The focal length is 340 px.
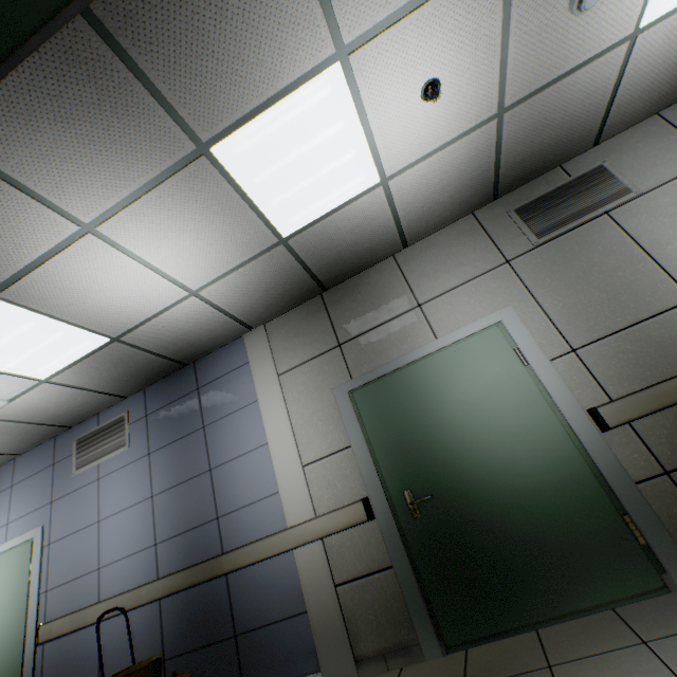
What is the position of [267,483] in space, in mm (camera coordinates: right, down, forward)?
(-711, 1449, 3371)

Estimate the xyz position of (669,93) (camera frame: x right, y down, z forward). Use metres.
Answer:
(2.95, -2.19, 3.03)

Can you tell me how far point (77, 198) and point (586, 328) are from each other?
387 cm

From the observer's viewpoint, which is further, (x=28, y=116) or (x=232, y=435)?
(x=232, y=435)

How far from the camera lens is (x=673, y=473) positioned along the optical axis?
91.7 inches

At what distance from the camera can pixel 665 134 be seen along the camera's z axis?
10.2 ft

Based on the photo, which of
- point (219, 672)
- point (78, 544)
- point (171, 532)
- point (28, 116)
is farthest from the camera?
point (78, 544)

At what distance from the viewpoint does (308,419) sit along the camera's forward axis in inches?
136

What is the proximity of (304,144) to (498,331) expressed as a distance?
7.31ft

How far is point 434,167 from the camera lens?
9.43ft

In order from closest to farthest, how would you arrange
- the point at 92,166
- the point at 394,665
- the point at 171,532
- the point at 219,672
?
the point at 92,166 < the point at 394,665 < the point at 219,672 < the point at 171,532

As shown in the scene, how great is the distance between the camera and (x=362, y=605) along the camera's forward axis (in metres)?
2.73

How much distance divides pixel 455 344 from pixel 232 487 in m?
2.67

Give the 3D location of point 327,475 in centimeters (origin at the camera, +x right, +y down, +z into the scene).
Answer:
(-10, 129, 319)

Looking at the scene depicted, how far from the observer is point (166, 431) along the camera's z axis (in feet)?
13.3

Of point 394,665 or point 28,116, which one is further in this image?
point 394,665

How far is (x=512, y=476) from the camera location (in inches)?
104

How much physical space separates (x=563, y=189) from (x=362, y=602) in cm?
412

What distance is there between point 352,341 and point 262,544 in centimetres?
210

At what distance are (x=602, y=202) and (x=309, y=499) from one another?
3839mm

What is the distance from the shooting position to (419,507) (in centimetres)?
281

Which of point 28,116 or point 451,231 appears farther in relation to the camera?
point 451,231

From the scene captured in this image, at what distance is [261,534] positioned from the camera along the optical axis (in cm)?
322
